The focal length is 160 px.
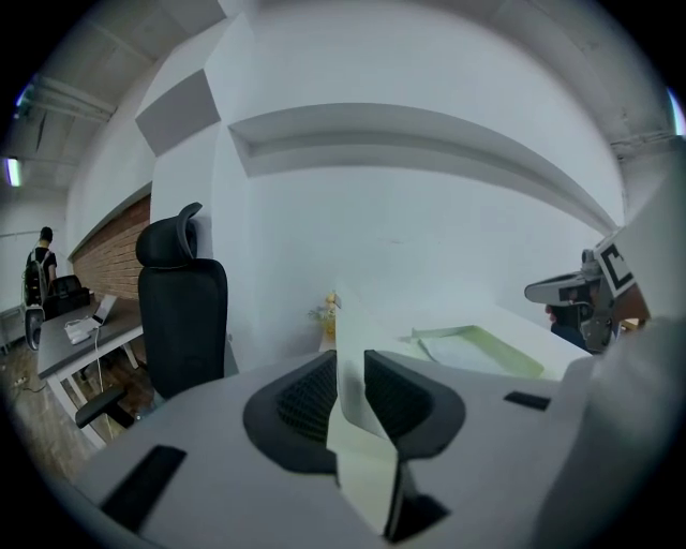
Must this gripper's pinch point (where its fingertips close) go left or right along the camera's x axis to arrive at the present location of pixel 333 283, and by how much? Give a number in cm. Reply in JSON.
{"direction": "left", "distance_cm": 5.3}

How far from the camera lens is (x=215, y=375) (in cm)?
27.5

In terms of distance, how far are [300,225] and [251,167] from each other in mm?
334

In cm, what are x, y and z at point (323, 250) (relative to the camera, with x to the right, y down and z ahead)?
(-8.3, -9.0, 58.8)

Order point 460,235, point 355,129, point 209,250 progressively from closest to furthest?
point 209,250, point 355,129, point 460,235

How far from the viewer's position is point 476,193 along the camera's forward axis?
534mm

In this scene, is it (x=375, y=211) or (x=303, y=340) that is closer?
(x=375, y=211)

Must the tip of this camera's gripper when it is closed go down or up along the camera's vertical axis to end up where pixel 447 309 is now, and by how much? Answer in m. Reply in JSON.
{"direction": "down", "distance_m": 0.095}

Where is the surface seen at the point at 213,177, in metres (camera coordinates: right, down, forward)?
(-0.402, -0.298, 0.368)

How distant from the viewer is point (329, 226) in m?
0.573

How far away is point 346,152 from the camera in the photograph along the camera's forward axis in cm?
52.1

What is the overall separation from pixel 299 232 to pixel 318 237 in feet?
0.249

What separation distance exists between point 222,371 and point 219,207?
0.466 m

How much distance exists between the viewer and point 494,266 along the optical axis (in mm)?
587

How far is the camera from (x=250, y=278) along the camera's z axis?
598mm

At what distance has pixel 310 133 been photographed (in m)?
0.496

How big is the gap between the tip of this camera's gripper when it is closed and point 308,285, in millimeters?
525

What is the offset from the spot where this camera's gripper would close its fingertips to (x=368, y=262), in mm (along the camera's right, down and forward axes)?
(75, -100, 483)

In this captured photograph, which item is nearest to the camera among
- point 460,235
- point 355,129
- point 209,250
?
point 209,250

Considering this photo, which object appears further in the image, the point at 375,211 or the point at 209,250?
the point at 375,211

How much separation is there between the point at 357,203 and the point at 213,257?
1.666ft

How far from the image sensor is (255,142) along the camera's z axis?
19.36 inches

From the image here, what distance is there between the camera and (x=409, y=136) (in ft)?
1.643

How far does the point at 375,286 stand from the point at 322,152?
0.552 meters

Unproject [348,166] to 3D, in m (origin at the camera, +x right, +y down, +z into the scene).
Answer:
(0.011, -0.398, 0.532)

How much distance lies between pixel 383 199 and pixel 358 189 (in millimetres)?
98

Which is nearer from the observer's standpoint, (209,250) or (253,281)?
(209,250)
